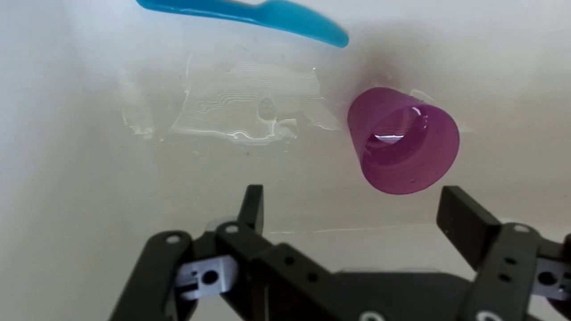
Query: Is the point at (239, 230) more in the foreground than the point at (292, 23)? True or false?
Result: True
Query: is the camera less than 0.24 m away from the point at (321, 165)
True or false?
Result: False
Query: Need the closer of the point at (332, 78) and the point at (358, 164) to the camera. Answer in a sentence.
Result: The point at (332, 78) is closer.
Query: From this vantage point, how far off is the point at (168, 15)? Tell me briefly.
Result: Roughly 0.259 m from the viewpoint.
Query: The point at (541, 83) — depth? Answer in a sentence.
Result: It's 0.318 m away.
